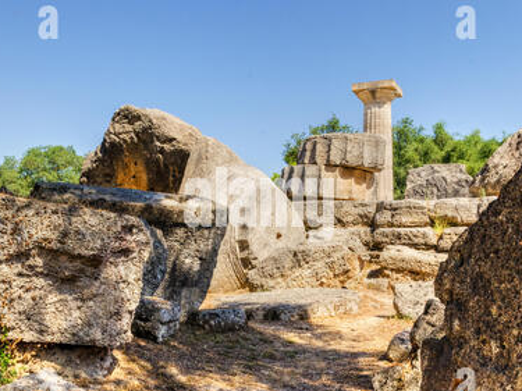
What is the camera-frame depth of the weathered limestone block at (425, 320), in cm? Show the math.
Opposite edges: (442, 302), (413, 349)
True size across the line of sight ≈ 36.6 cm
Size in the image = √((442 - 413)² + (349 - 302)²) = 55 px
Focal length ≈ 510 px
Distance from the camera = focal length × true size / size in the image = 510 × 36.6 / 55 = 339.4 cm
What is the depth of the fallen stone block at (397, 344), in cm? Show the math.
Opposite edges: (399, 332), (399, 361)
True size across the line of sight ≈ 22.1 cm
Size in the image = 361 - 332 = 29 px
Distance from the camera = focal length × true size / size in the image = 510 × 22.1 / 29 = 388.7 cm
